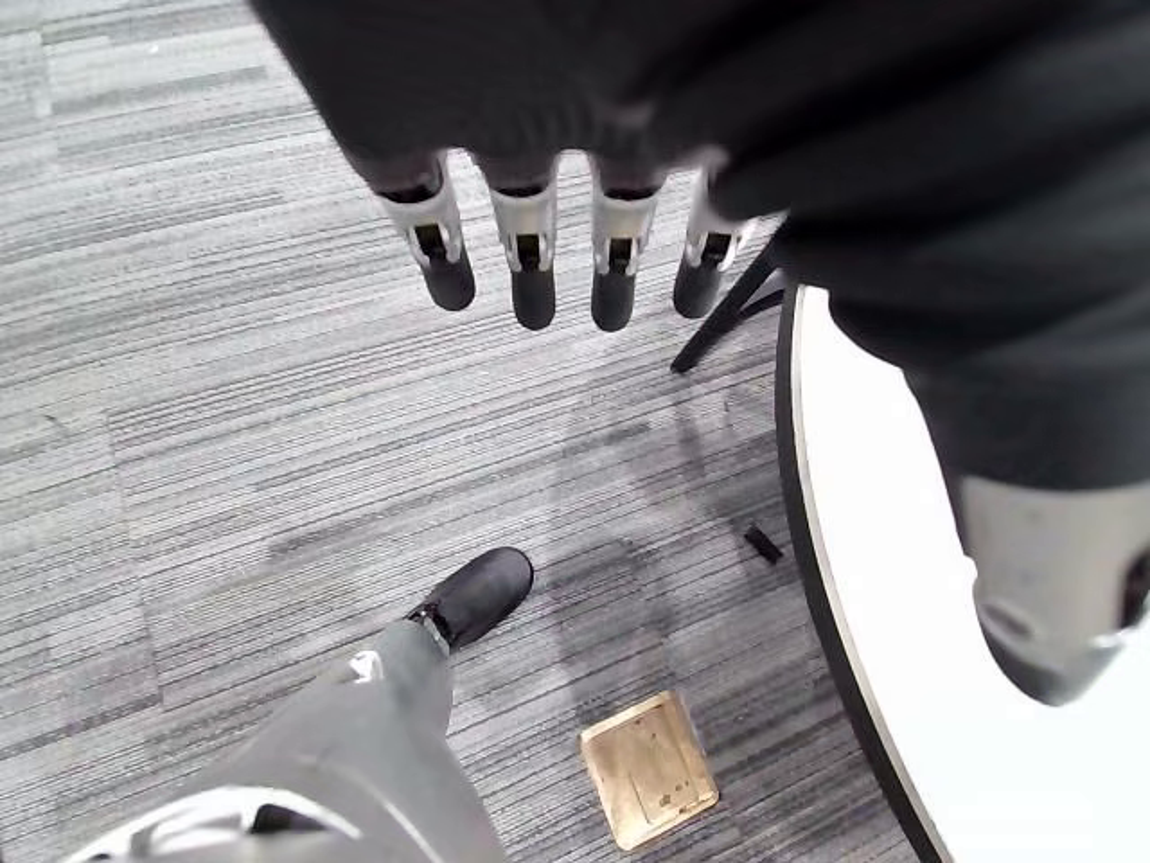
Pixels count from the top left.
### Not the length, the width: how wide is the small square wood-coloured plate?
roughly 109 mm

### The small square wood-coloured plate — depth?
roughly 523 mm

